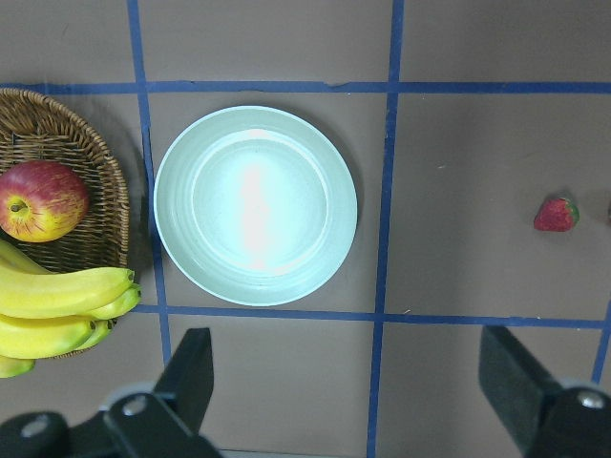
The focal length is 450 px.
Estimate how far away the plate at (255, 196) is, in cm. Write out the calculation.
Actual span ≈ 19.7 cm
Edge pixels: (154, 206), (356, 206)
Span in pixels = 356 − 154 = 202 px
Distance from the camera = focal length × actual span / span in pixels = 450 × 19.7 / 202 = 43.9 cm
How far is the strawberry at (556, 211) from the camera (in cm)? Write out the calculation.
Actual span ≈ 3.0 cm
Edge pixels: (556, 198), (556, 231)
Span in pixels = 231 − 198 = 33 px
Distance from the camera = focal length × actual span / span in pixels = 450 × 3.0 / 33 = 40.9 cm
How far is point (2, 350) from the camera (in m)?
0.41
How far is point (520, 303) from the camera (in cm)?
46.7
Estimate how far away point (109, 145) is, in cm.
44.8
